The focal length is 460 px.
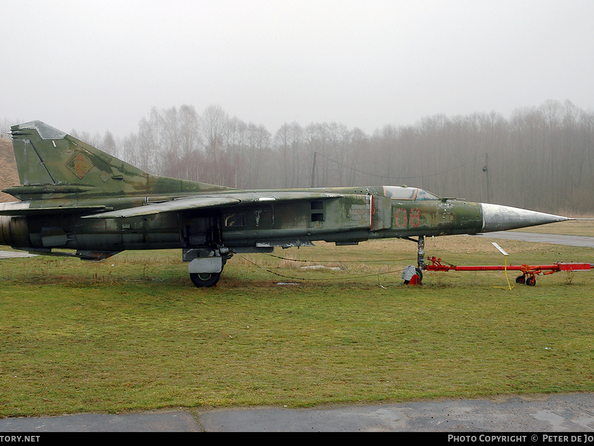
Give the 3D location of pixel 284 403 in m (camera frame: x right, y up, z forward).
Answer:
(-0.13, -1.79, 4.57)

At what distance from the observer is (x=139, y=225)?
1153 centimetres

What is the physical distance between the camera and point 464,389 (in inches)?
196

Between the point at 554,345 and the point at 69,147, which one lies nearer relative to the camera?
the point at 554,345

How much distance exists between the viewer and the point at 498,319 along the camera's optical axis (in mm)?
8290

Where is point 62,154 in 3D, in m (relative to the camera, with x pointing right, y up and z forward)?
(-6.11, 1.78, 11.89)

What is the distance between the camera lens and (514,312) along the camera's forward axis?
8879mm

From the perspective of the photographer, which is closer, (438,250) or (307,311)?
(307,311)

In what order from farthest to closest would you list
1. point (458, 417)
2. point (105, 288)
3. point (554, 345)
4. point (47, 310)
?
1. point (105, 288)
2. point (47, 310)
3. point (554, 345)
4. point (458, 417)

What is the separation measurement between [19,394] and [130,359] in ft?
4.74

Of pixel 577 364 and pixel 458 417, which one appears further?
pixel 577 364

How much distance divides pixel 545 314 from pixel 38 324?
29.8 feet

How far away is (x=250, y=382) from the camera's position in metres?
5.17

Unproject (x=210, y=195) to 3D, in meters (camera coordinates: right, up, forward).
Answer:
(-2.21, 0.71, 11.76)

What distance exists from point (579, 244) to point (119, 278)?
21190 millimetres

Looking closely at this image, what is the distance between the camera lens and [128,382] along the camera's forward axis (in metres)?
5.12

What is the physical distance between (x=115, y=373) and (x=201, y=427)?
1.91 m

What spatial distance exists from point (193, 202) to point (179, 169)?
39.2 metres

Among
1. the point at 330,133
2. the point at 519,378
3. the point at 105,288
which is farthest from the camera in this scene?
the point at 330,133

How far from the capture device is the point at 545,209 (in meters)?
62.9

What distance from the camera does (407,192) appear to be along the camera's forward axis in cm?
1213

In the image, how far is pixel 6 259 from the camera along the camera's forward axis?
15977 millimetres

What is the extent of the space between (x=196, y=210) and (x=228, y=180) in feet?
128
